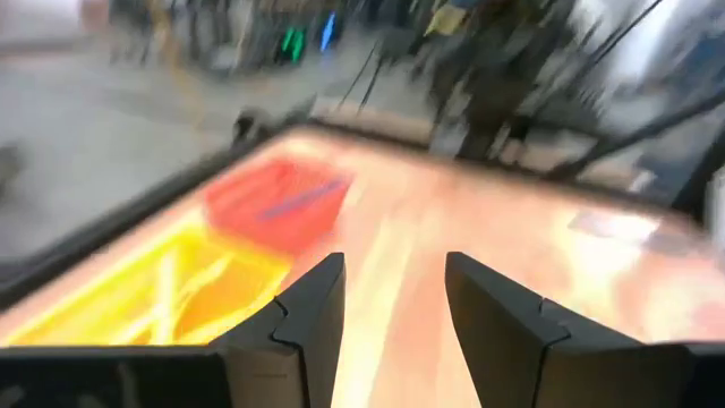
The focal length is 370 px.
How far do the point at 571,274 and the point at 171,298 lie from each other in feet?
1.439

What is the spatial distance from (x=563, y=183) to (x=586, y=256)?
21.5cm

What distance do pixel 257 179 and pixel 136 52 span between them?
201.98 inches

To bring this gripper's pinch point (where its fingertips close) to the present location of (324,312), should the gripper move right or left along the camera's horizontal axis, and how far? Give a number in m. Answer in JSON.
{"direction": "left", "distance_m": 0.018}

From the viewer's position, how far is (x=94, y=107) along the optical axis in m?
3.000

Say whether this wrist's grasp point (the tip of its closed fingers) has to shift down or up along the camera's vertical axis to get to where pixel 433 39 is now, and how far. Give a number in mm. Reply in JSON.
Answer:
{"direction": "up", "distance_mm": 205}

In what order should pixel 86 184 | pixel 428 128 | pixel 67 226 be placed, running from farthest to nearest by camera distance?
pixel 86 184, pixel 67 226, pixel 428 128

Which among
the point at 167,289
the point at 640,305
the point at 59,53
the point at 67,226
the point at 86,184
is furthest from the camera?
the point at 59,53

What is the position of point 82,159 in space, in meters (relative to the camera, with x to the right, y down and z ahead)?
(-1.771, -0.300, 2.266)

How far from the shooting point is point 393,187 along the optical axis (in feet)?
1.916

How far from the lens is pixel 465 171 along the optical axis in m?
0.679

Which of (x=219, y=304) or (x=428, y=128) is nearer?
(x=219, y=304)

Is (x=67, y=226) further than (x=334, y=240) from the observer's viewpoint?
Yes

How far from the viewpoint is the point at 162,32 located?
438.9 centimetres

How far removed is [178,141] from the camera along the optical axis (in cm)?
266.9

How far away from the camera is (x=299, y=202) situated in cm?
47.8

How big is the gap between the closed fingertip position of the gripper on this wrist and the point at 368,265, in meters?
0.307

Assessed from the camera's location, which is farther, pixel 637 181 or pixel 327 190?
pixel 637 181

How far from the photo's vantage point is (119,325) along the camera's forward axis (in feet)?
0.917

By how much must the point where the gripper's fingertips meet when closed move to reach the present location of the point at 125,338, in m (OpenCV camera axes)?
(-0.188, 0.078, 0.159)

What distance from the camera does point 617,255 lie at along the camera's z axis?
1.635 feet

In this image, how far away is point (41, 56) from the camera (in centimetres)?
394.7

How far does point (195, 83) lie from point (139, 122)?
48.89 inches

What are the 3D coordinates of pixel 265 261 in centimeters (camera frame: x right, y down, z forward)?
(-8.5, 4.6, 31.3)

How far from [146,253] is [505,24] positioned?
40.8 cm

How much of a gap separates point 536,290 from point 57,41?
19.303 ft

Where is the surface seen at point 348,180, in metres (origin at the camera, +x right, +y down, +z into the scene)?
(-0.021, -0.033, 0.458)
